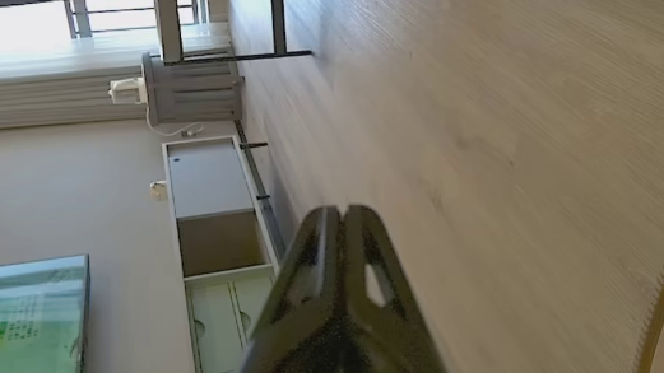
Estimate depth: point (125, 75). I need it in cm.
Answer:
388 centimetres
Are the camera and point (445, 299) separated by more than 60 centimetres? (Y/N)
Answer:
Y
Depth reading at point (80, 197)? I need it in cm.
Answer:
334 centimetres
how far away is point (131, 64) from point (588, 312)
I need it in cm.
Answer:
354 centimetres
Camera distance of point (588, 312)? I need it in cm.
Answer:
81 centimetres
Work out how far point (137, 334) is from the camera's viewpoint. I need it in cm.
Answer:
259 centimetres
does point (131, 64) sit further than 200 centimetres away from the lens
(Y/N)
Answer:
Y
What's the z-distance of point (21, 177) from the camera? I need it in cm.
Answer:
350 centimetres
